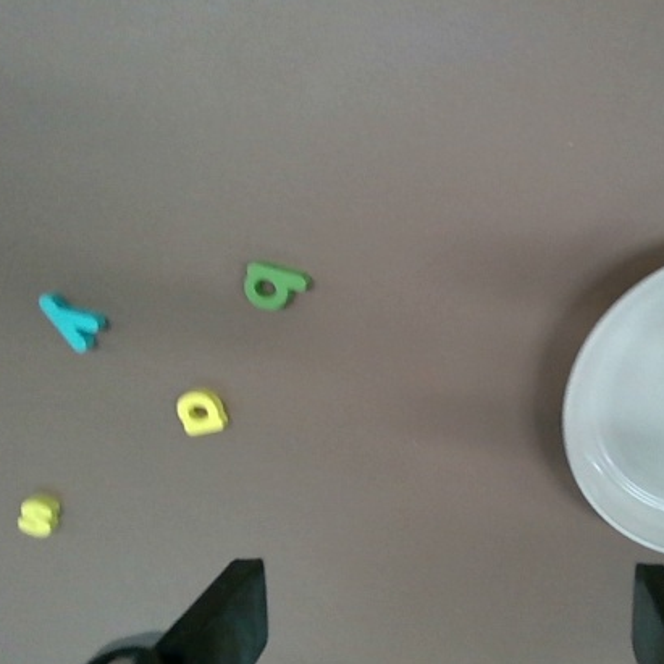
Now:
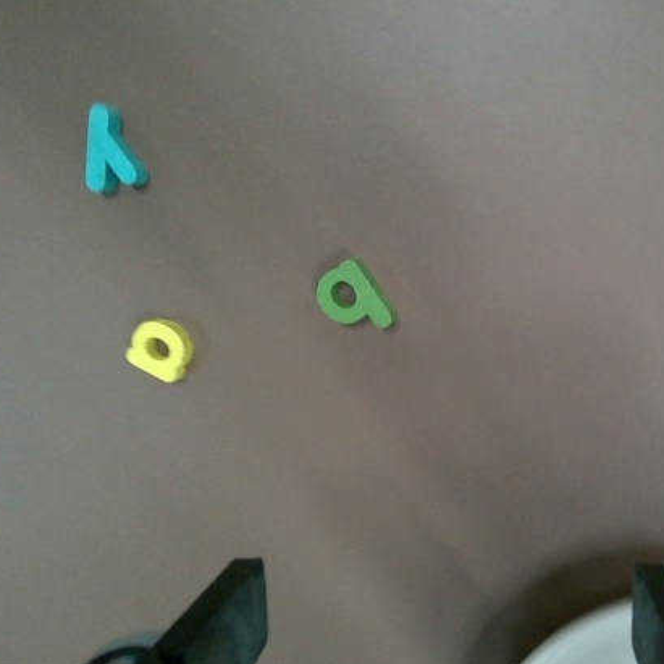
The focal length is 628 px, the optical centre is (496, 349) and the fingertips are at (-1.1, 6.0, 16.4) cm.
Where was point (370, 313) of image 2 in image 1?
[290, 286]
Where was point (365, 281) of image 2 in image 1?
[270, 269]
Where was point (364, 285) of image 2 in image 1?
[271, 272]
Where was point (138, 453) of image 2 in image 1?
[245, 486]
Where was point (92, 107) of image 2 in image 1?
[40, 300]
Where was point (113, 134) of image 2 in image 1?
[64, 307]
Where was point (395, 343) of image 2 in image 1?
[321, 293]
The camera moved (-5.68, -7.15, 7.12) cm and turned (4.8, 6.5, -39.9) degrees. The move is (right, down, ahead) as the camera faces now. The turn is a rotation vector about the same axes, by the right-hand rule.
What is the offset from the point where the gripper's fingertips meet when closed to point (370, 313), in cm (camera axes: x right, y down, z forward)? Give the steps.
Same point in image 1: (290, 286)
Lens distortion: small
With the camera's turn undone = (290, 286) rotated by (-4.8, -6.5, 39.9) degrees = (291, 189)
Disparity in y = 189 - 313 = -124 px
Pixels from centre = 189 - 349 = -160 px
Depth = (focal length × move down - pixels from centre × move ahead) / disparity = (628 × (-7.15) - (-160) × 7.12) / (-124) = (-4490.2 - (-1139.2)) / (-124) = -3351 / (-124) = 27.0 cm
Right of the camera = (x - centre x) × depth / focal length = (370 - 496) × 27.0 / 628 = -5.4 cm
Down from the camera = (y - centre y) × depth / focal length = (313 - 349) × 27.0 / 628 = -1.5 cm
Offset = (right, down, depth) - fingertips = (-5.4, -1.5, 27.0) - (-1.1, 6.0, 16.4) = (-4.3, -7.5, 10.6) cm
If I closed now, would that point be between the fingertips? no
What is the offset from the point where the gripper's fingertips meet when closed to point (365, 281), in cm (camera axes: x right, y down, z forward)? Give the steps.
Same point in image 1: (270, 269)
Lens distortion: small
With the camera's turn undone = (270, 269) rotated by (-4.8, -6.5, 39.9) degrees = (287, 163)
Disparity in y = 163 - 281 = -118 px
Pixels from centre = 163 - 349 = -186 px
Depth = (focal length × move down - pixels from centre × move ahead) / disparity = (628 × (-7.15) - (-186) × 7.12) / (-118) = (-4490.2 - (-1324.32)) / (-118) = -3165.88 / (-118) = 26.8 cm
Right of the camera = (x - centre x) × depth / focal length = (365 - 496) × 26.8 / 628 = -5.6 cm
Down from the camera = (y - centre y) × depth / focal length = (281 - 349) × 26.8 / 628 = -2.9 cm
Offset = (right, down, depth) - fingertips = (-5.6, -2.9, 26.8) - (-1.1, 6.0, 16.4) = (-4.5, -8.9, 10.4) cm
If I closed now, would that point be between the fingertips? no
